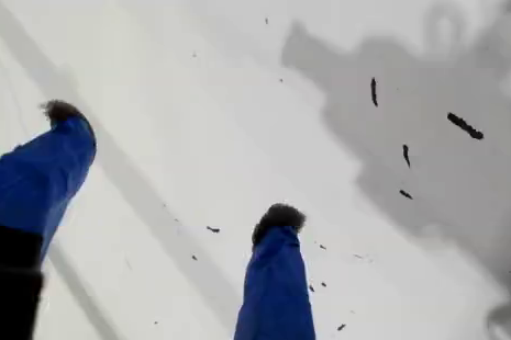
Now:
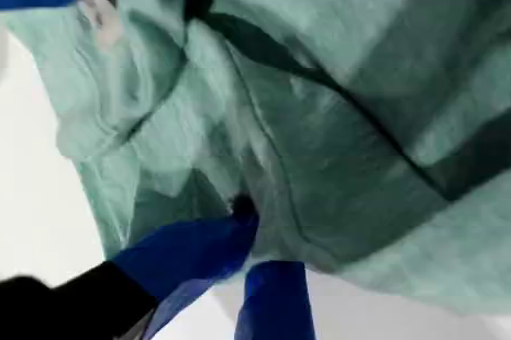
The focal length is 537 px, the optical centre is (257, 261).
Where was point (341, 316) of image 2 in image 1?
out of view
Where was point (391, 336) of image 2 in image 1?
out of view
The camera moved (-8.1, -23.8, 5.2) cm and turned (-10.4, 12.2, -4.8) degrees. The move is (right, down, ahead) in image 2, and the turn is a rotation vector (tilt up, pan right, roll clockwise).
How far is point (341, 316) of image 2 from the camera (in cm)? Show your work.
Same point in image 1: out of view, so can't triangulate
Estimated depth ~ 15.8 cm
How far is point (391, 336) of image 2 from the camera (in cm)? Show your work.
Same point in image 1: out of view, so can't triangulate
Estimated depth ~ 15.1 cm
